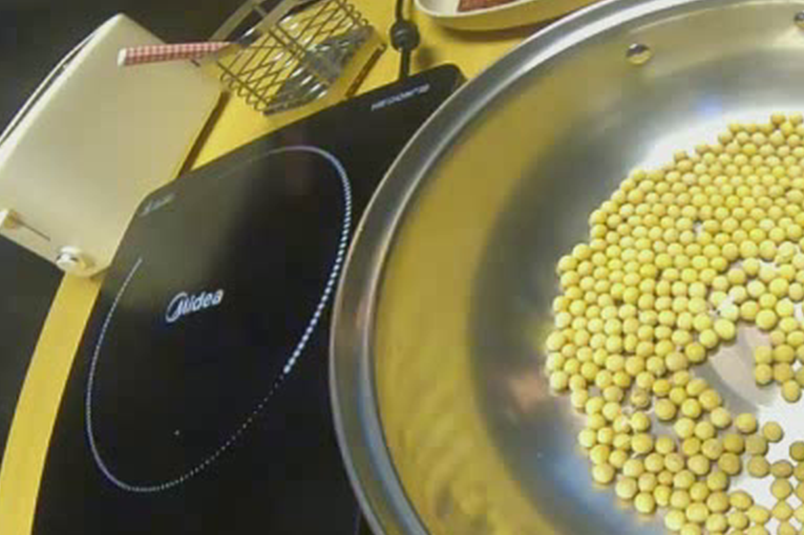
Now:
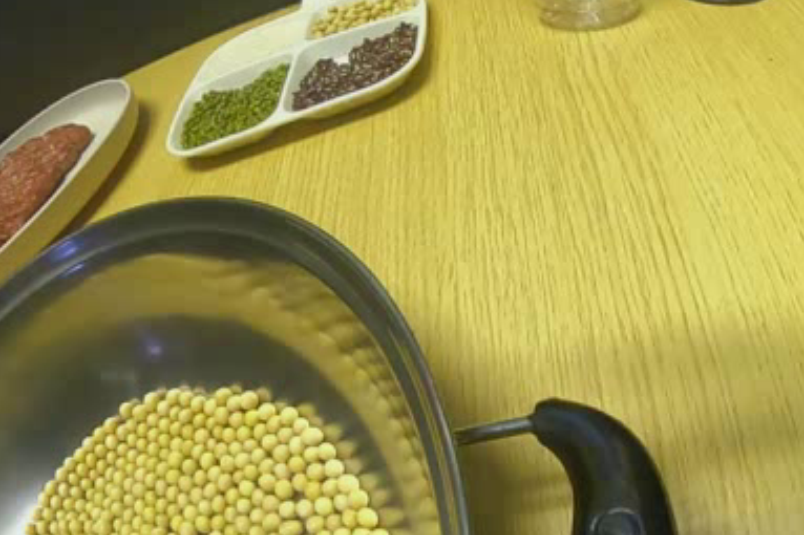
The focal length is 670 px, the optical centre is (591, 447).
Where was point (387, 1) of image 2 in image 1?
out of view
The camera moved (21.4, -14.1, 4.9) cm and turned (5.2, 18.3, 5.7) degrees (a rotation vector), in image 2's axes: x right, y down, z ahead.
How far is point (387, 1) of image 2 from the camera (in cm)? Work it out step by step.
Match in image 1: out of view, so can't triangulate
Depth ≈ 32.5 cm
